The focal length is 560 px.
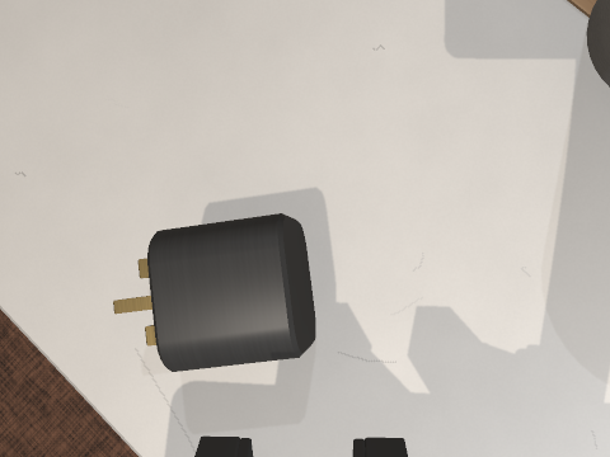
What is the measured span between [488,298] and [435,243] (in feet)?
0.083

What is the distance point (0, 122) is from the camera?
21.3cm

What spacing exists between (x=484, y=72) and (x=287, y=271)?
0.321 ft

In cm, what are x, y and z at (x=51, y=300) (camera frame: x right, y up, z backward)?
(-9.1, -2.6, -20.6)

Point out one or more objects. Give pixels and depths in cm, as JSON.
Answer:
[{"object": "charger", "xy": [228, 293], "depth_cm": 15.1}]

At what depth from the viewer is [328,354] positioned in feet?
0.622

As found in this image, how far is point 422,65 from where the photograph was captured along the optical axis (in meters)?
0.190

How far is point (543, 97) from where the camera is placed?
0.602ft

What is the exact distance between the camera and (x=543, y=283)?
180mm

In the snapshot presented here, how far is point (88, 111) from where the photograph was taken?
0.682 ft

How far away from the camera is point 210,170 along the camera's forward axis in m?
0.199

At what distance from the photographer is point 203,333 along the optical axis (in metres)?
0.151

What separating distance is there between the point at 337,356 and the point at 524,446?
2.61 inches

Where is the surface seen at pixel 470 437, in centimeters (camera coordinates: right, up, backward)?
(5.4, -6.8, -18.1)

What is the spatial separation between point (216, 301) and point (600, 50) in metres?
0.138
